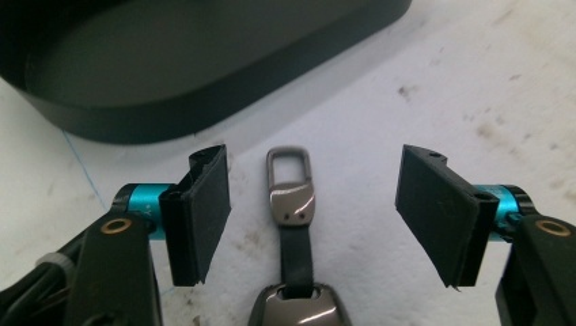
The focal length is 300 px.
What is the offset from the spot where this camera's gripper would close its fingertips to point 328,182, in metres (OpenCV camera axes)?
(0.010, 0.002, 0.034)

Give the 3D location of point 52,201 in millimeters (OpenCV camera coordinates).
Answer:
(-109, 18, 135)

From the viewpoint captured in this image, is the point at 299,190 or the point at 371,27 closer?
the point at 299,190

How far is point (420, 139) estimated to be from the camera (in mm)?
164

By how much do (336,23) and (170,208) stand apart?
14.5cm

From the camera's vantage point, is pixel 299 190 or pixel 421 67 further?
pixel 421 67

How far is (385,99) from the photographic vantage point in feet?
0.584

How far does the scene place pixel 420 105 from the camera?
17.7 centimetres

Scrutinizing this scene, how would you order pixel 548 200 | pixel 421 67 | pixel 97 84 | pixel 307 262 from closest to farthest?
1. pixel 307 262
2. pixel 548 200
3. pixel 97 84
4. pixel 421 67

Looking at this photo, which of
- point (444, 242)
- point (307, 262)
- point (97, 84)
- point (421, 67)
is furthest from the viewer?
point (421, 67)

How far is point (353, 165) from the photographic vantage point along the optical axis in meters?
0.154

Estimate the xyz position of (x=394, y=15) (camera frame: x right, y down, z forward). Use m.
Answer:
(0.076, -0.105, 0.209)

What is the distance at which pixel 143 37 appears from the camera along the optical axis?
194mm

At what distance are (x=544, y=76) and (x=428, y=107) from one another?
0.093m

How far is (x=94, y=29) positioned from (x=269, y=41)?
0.384 feet

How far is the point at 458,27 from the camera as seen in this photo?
220 mm

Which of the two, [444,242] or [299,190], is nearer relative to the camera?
[444,242]

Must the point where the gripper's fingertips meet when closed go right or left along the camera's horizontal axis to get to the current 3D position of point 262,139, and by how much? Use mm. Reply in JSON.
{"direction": "left", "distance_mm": 23}

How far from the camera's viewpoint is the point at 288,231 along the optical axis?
0.127m

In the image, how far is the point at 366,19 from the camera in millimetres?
186

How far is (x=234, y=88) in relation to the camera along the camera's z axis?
0.493 ft

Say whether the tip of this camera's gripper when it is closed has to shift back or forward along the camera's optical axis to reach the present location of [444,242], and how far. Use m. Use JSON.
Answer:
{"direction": "back", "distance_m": 0.035}

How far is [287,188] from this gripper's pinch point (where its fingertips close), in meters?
0.025

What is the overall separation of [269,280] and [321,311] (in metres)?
0.028

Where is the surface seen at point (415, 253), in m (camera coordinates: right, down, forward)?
(0.057, 0.040, 0.131)

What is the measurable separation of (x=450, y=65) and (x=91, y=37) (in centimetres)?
23.8

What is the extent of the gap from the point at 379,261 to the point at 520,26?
225 mm
